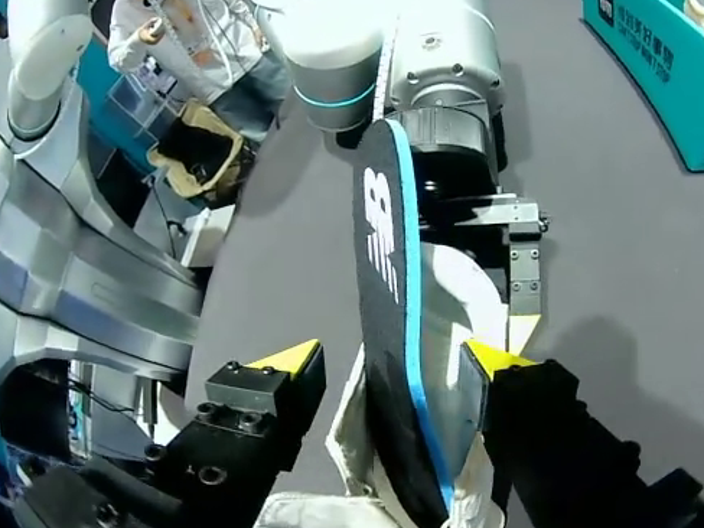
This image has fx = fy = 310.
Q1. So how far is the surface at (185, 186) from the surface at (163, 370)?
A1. 133.1 centimeters.

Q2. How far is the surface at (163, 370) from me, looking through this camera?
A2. 66.5 centimeters.

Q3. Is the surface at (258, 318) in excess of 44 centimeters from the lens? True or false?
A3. False.

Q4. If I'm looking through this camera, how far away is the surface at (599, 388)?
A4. 15.5 centimeters.

